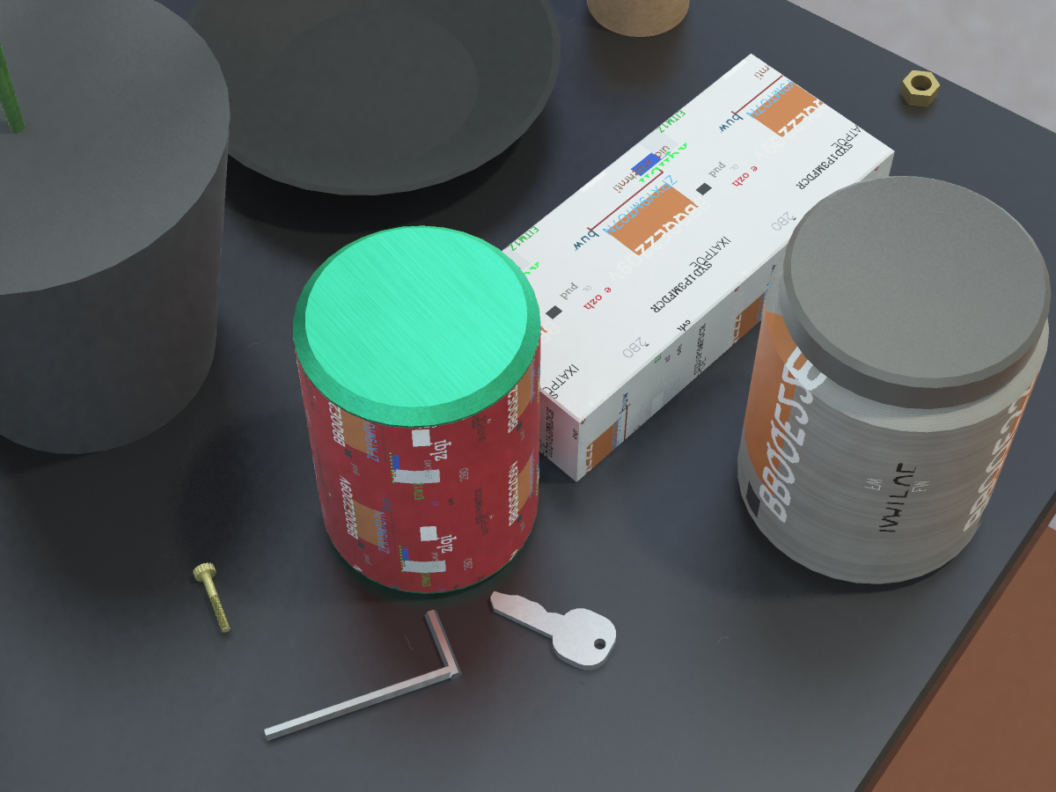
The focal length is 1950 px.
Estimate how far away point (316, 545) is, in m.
0.66
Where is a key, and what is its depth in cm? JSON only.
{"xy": [563, 629], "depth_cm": 63.9}
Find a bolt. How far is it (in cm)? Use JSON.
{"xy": [206, 577], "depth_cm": 64.8}
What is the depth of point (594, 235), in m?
0.69
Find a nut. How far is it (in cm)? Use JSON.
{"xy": [920, 82], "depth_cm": 77.6}
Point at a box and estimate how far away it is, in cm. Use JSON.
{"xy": [676, 252], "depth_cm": 68.2}
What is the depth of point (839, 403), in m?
0.57
